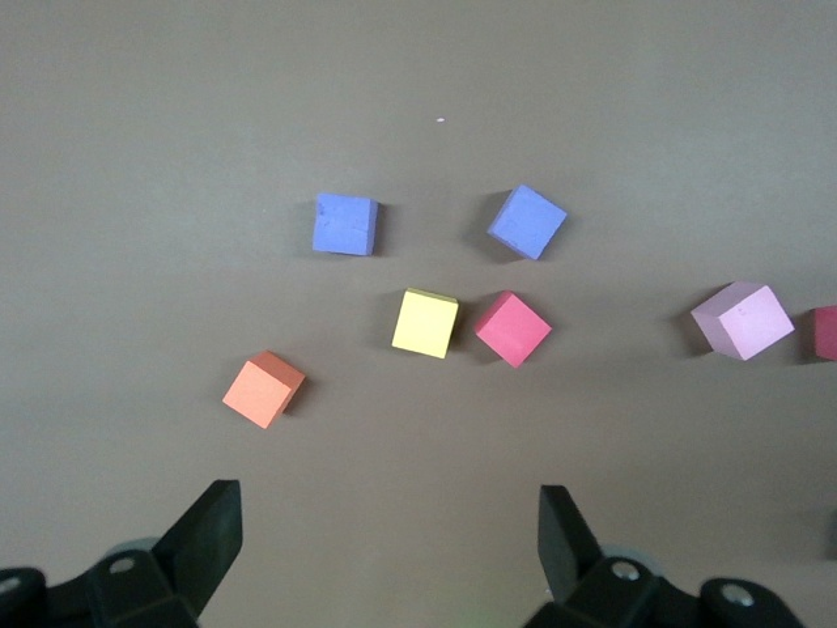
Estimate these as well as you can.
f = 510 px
fingertips to the left of the light blue block at <527, 221>?
yes

So, are my fingers currently right of the pink block at <510, 327>?
no

To place the light blue block at <527, 221> at the pink block at <510, 327>, would a person move it down or up in the picture?
down

With a forward move of 600 millimetres, do the fingertips end up beyond where they'd be level with the pink block at <510, 327>?
yes

